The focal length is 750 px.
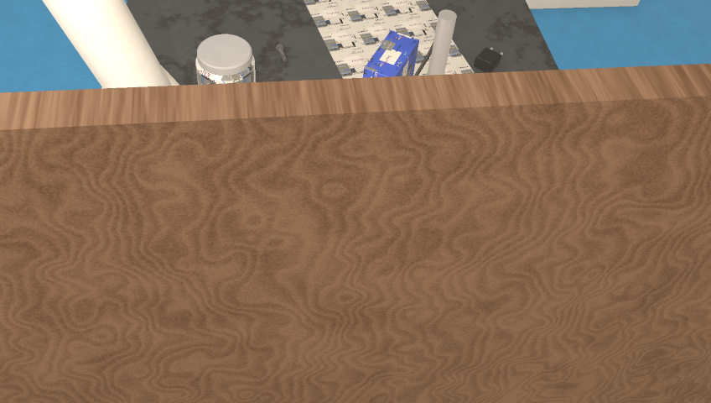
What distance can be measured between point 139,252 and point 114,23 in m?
0.49

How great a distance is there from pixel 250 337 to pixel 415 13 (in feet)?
3.23

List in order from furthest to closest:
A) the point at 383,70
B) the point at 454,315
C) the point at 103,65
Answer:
the point at 383,70, the point at 103,65, the point at 454,315

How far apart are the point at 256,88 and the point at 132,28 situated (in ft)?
1.79

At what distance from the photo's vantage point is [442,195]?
1.102 feet

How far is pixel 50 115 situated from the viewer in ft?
0.90

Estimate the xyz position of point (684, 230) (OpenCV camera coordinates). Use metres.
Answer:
(0.171, 0.015, 0.389)

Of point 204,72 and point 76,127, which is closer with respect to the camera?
point 76,127

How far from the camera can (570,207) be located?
0.36 m

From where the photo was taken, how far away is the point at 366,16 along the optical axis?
127.8cm

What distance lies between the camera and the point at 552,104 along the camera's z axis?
30.1 cm

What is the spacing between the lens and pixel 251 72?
3.408ft

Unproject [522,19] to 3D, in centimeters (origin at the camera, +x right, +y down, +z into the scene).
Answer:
(29.2, -31.7, 130.6)

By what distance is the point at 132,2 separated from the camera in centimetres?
125.3

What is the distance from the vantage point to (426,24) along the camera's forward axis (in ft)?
4.19

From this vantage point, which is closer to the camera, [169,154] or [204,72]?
[169,154]

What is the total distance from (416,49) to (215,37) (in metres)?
0.28

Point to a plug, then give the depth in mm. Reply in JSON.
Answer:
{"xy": [487, 60], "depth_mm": 1193}
